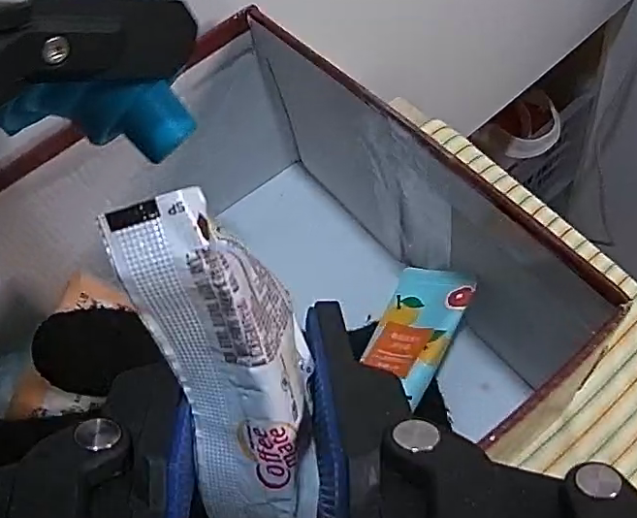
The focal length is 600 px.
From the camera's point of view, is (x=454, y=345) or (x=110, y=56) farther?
(x=454, y=345)

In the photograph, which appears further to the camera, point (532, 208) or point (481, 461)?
point (532, 208)

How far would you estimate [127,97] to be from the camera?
0.410 ft

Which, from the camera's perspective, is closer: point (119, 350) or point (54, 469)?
point (54, 469)

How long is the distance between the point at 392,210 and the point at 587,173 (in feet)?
1.91

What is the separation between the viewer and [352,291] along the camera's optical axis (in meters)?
0.26

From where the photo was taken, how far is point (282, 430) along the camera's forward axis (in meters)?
0.09

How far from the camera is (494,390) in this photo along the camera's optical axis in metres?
0.23

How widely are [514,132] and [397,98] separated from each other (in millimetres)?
269

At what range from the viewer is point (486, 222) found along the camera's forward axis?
0.595 feet

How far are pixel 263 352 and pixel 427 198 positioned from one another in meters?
0.13

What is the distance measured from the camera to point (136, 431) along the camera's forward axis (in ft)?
0.28

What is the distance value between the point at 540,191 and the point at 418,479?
0.69 metres

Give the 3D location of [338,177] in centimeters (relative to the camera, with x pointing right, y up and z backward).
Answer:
(0.9, 3.7, -27.3)

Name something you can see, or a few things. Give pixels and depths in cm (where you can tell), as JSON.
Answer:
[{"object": "funnel", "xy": [108, 104], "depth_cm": 12.4}, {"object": "orange-and-teal juice packet", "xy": [413, 337], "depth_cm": 21.9}, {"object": "white Coffee-mate sachet", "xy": [234, 346], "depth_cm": 8.8}, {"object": "orange packet", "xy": [83, 303]}]

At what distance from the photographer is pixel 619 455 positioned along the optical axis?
20.8cm

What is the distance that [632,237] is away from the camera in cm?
73.2

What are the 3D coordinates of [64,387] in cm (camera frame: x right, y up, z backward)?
(-8.4, -4.6, -18.7)
